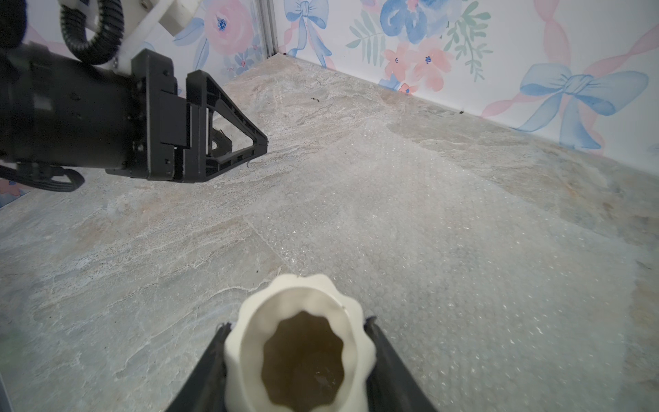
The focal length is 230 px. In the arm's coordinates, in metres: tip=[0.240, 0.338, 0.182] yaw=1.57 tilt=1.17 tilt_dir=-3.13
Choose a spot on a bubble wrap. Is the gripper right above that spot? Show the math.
Bubble wrap: pixel (445, 256)
Where the gripper would land: (322, 383)
Error right in the image ~ 0.160 m
Error up in the image ~ 0.125 m
Image right, in the arm's axes = (cos(yaw), sin(yaw)) = (cos(1.57), sin(1.57)) = (0.001, 1.000)
Image up, in the arm's axes = (-sin(yaw), cos(yaw)) = (-1.000, 0.001)
Move = error right * image right + error up * image up = 0.160 * (0.001, 1.000) + 0.125 * (-1.000, 0.001) = (-0.125, 0.160) m
Goal = tip + move = (0.240, 0.338) + (-0.125, 0.160) = (0.115, 0.498) m
Distance to move = sqrt((-0.125)**2 + 0.160**2) = 0.203 m
Lined up (within 0.02 m)? 0.203 >= 0.02, so no
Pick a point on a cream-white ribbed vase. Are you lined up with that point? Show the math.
Cream-white ribbed vase: pixel (246, 342)
Where the gripper would land: (322, 383)
Error right in the image ~ -0.024 m
Error up in the image ~ -0.006 m (as if seen from straight overhead; perspective puts the point's pixel above the landing spot)
Image right, in the arm's axes = (cos(yaw), sin(yaw)) = (cos(1.57), sin(1.57)) = (0.001, 1.000)
Image up, in the arm's axes = (-sin(yaw), cos(yaw)) = (-1.000, 0.001)
Move = error right * image right + error up * image up = -0.024 * (0.001, 1.000) + (-0.006) * (-1.000, 0.001) = (0.006, -0.024) m
Goal = tip + move = (0.240, 0.338) + (0.006, -0.024) = (0.246, 0.314) m
Distance to move = sqrt(0.006**2 + (-0.024)**2) = 0.025 m
Lined up (within 0.02 m)? 0.025 >= 0.02, so no
